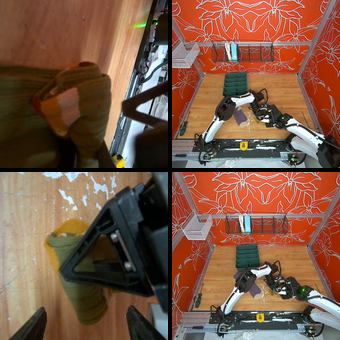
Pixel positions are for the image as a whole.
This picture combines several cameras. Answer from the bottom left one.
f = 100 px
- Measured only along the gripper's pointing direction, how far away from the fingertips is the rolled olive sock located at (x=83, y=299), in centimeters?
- ~1.3 centimeters.
